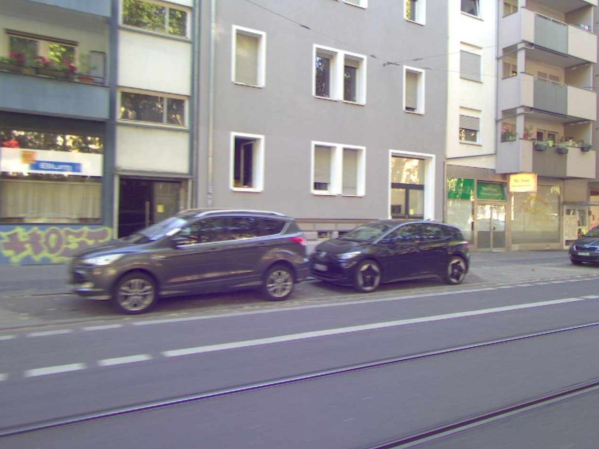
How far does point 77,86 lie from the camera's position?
12472mm

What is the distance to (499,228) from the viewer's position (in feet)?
72.0

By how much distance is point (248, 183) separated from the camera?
16658 millimetres

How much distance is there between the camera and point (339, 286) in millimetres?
10420

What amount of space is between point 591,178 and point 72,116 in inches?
1018

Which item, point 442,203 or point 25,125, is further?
point 442,203

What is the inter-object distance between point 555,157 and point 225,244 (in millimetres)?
18850

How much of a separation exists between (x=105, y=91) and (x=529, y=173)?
17672 millimetres

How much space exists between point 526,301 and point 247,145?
1303 centimetres

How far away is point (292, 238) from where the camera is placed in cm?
929

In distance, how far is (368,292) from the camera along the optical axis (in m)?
10.1

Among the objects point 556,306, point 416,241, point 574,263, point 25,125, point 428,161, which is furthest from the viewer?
point 428,161

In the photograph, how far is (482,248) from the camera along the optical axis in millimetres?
20782

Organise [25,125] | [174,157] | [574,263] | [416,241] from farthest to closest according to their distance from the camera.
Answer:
[574,263] > [174,157] > [25,125] > [416,241]

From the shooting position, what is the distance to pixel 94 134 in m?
14.1

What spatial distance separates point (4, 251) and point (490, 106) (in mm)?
19636

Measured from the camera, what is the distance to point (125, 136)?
13.7 meters

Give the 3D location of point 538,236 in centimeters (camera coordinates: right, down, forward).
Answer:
(1227, 58, 2371)

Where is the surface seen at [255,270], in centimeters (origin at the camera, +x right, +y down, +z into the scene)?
(-84, 84, 902)

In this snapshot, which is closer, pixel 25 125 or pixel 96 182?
pixel 25 125

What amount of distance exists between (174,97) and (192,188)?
3.45m

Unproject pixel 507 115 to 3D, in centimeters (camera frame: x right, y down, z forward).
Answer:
(1000, -502, 2202)

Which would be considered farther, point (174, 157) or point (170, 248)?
point (174, 157)
